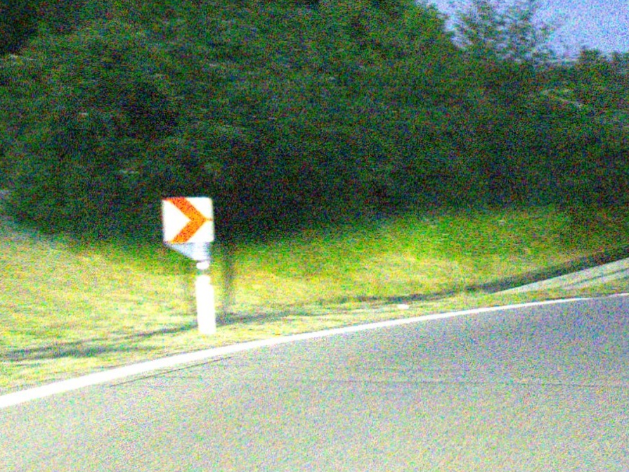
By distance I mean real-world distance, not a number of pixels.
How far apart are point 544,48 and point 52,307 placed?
3637 cm

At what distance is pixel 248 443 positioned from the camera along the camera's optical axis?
626 inches

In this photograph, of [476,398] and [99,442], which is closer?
[99,442]

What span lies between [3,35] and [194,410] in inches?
1125

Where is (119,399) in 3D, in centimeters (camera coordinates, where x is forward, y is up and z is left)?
(1911, -128, 155)

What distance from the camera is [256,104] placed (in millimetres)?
38457

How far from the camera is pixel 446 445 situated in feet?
51.9

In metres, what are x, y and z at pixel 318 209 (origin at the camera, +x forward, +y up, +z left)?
(39.77, 0.42, -0.06)

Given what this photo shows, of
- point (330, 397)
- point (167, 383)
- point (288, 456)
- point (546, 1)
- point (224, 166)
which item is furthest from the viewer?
point (546, 1)

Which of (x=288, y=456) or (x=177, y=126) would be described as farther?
(x=177, y=126)

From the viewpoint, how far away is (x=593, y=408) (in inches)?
736

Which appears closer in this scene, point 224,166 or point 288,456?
point 288,456

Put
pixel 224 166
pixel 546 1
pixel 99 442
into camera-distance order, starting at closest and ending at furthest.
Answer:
pixel 99 442
pixel 224 166
pixel 546 1

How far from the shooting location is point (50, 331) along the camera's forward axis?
2905 cm

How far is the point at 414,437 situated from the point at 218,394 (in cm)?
385

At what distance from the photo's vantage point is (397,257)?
147 feet

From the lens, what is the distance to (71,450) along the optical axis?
50.1 feet

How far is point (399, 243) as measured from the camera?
4542 centimetres

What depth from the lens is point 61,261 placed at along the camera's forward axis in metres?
34.8

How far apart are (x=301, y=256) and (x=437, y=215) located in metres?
7.62

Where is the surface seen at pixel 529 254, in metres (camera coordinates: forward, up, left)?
(50.50, -0.39, -4.51)

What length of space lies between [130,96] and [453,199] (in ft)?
41.2

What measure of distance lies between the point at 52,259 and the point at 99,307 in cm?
255
